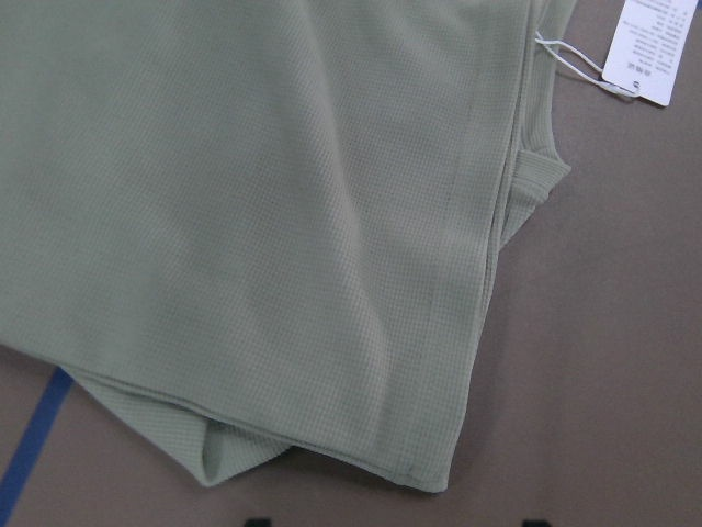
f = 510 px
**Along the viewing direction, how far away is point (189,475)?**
210 mm.

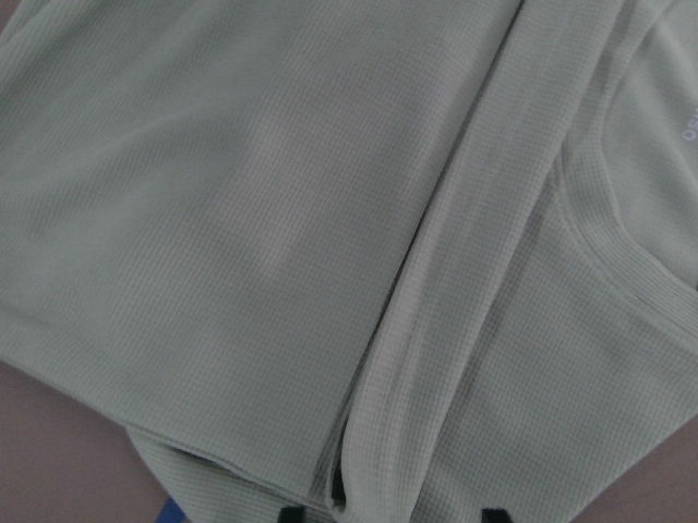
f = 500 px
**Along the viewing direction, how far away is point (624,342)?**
209 mm.

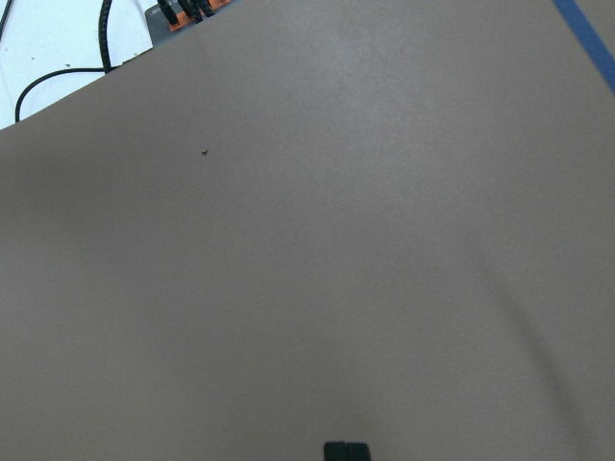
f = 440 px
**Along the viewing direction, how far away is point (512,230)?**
226 mm.

